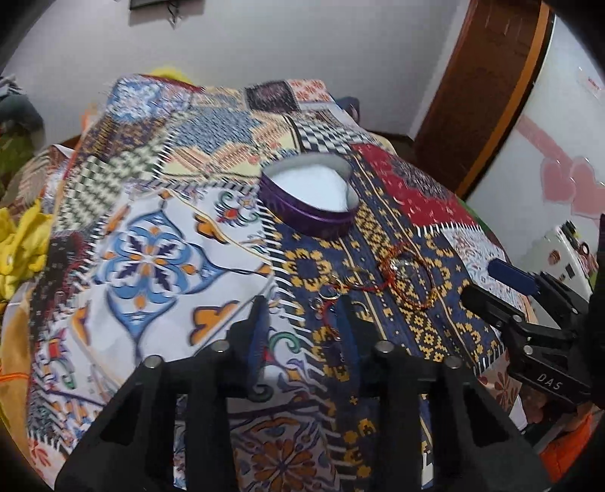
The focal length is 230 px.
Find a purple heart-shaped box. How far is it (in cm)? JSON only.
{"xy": [326, 224], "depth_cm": 19.9}
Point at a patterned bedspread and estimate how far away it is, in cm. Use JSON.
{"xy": [165, 243], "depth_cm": 14.8}
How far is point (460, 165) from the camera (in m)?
1.443
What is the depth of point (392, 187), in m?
0.278
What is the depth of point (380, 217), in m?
0.237
